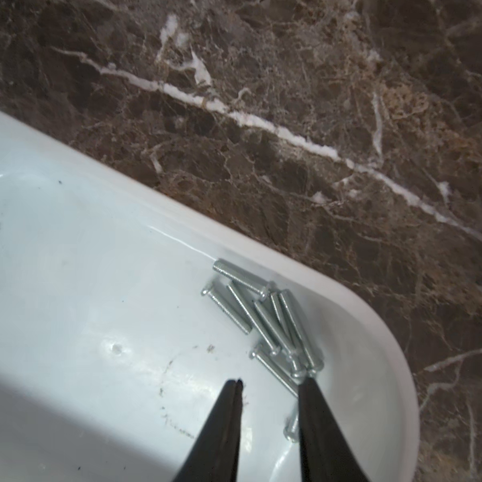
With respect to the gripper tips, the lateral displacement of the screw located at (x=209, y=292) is 3.2 cm to the left.
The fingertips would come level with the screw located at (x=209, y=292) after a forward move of 5.9 cm.
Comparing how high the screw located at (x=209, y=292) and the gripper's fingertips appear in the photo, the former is higher.
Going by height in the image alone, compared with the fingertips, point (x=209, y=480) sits lower.
